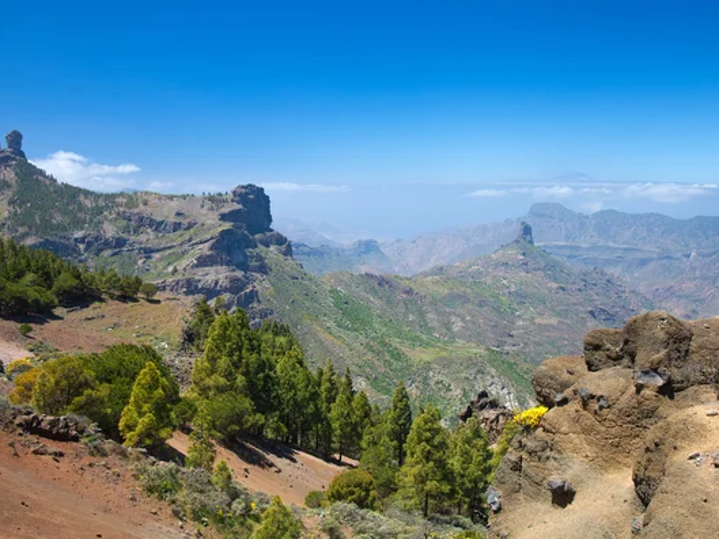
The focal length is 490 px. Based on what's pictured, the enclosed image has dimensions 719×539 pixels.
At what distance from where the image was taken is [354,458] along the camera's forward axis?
220 ft

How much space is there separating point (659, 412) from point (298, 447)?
5032 cm

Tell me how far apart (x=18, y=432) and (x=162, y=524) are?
974cm

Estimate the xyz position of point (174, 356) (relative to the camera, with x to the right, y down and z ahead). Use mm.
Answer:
(-26934, 12680, 71491)

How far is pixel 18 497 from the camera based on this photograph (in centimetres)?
2074

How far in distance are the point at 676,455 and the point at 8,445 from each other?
97.9ft

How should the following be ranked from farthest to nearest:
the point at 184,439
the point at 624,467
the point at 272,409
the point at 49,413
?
the point at 272,409, the point at 184,439, the point at 49,413, the point at 624,467

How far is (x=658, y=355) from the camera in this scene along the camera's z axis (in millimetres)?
21375

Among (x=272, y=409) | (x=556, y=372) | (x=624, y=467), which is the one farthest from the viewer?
(x=272, y=409)

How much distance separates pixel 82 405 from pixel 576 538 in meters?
31.5

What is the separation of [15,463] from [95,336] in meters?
59.3

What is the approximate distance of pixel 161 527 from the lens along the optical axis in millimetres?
23663

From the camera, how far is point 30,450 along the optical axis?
83.9 ft

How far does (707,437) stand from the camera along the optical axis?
16.3 metres

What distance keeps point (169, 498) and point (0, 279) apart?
68001mm

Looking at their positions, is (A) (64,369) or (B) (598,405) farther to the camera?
(A) (64,369)

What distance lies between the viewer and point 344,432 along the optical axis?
204 feet

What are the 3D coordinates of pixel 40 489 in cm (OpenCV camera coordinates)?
(-1466, 1011, 2249)

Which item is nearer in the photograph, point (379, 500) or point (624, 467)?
point (624, 467)

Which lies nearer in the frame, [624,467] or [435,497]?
[624,467]

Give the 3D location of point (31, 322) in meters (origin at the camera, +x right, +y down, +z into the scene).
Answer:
(-51.45, 8.34, 76.94)

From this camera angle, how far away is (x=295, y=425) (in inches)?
2447

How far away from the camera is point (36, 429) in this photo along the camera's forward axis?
89.7 feet
